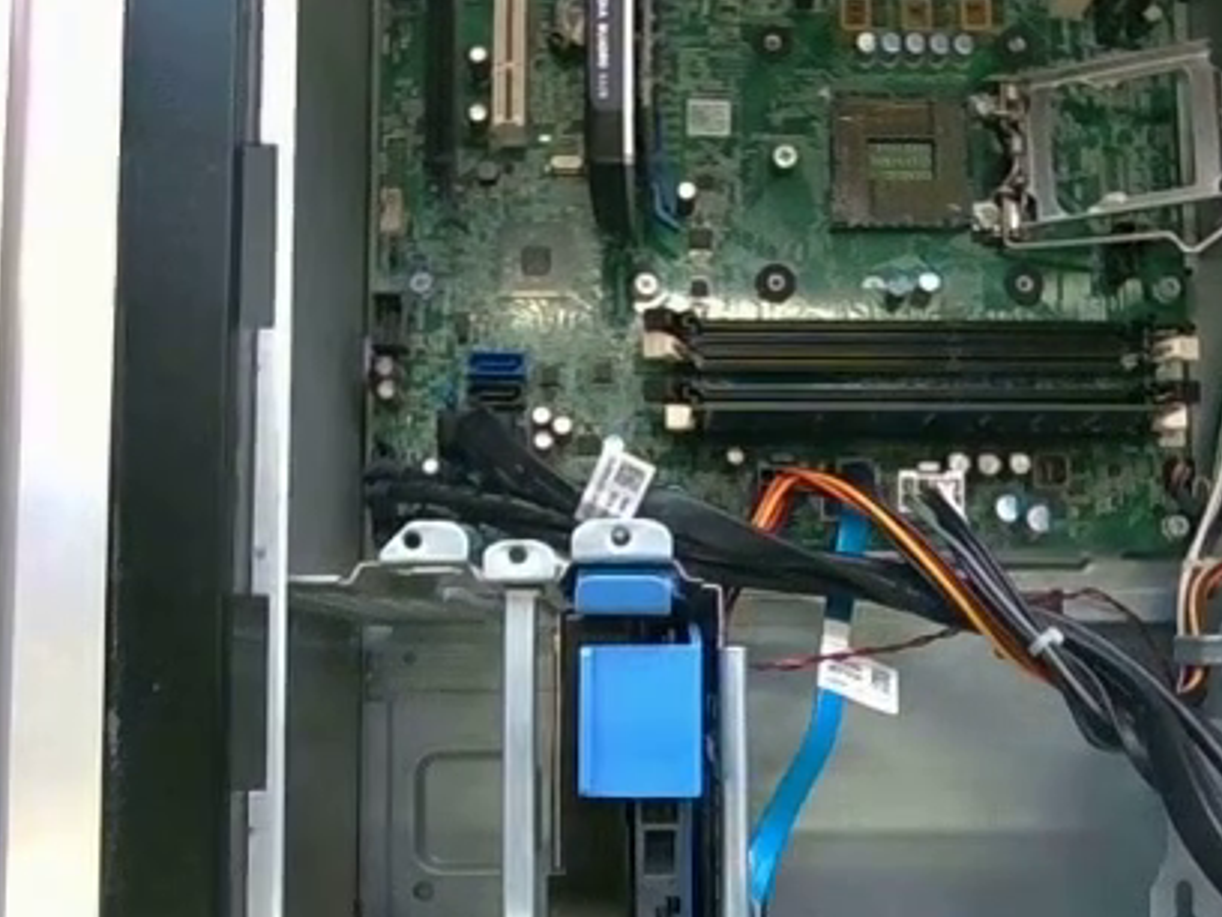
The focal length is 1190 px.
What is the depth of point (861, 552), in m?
0.309
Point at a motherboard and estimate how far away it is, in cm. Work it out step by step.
Location: (735, 139)
Edge pixels: (375, 214), (1163, 214)
Span in the image = 1163 − 375 = 788 px
Physical span ≈ 23.4 cm
Distance = focal length × physical span / span in the image = 1190 × 23.4 / 788 = 35.3 cm
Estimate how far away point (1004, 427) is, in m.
0.338
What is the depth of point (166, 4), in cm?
19.4
